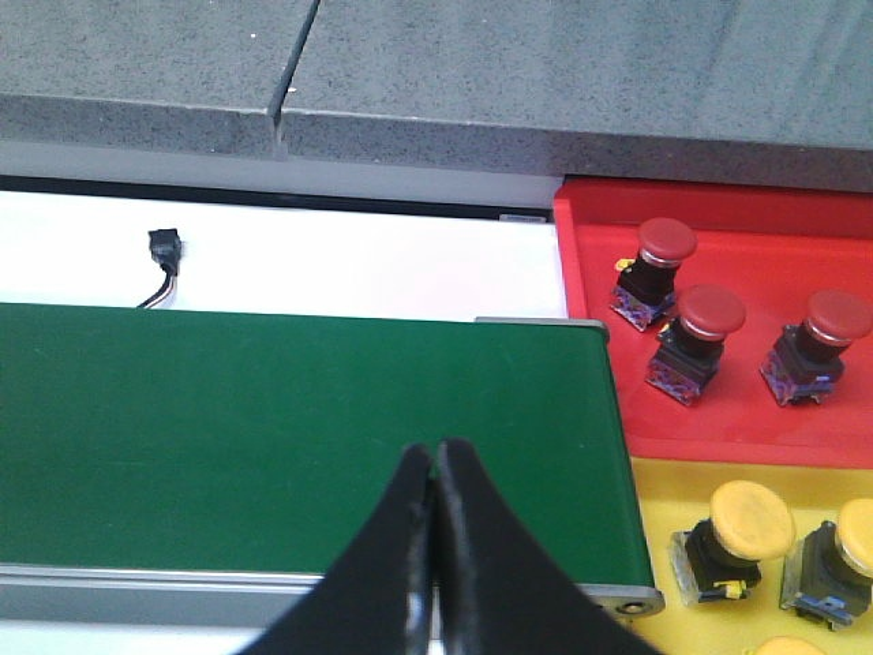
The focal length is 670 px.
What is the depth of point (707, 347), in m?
0.402
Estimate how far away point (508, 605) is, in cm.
6.8
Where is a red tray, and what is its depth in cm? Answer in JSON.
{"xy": [778, 246], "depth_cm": 54.3}
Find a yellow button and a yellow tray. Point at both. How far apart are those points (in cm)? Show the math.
Yellow button: at (753, 521), depth ≈ 30.5 cm
Yellow tray: at (674, 490), depth ≈ 38.8 cm
Gap in the image plane ≈ 1.0 cm
Depth gap = 38.8 - 30.5 = 8.3 cm
Straight-line distance = √(gap in the image plane² + depth gap²) = √(1.0² + 8.3²) = 8.4 cm
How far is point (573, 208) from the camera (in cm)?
53.9
